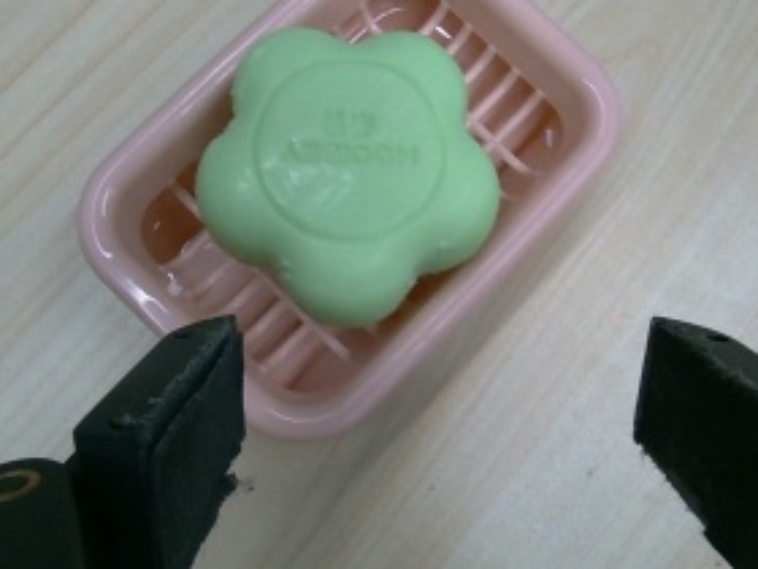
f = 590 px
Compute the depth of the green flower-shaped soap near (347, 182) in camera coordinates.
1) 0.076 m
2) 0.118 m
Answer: 2) 0.118 m
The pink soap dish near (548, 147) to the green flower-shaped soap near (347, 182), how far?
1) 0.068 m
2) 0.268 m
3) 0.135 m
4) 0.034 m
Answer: 1) 0.068 m
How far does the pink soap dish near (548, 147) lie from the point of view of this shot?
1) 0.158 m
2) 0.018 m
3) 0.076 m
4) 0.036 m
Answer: 1) 0.158 m
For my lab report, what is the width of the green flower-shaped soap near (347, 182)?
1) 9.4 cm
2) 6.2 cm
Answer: 2) 6.2 cm
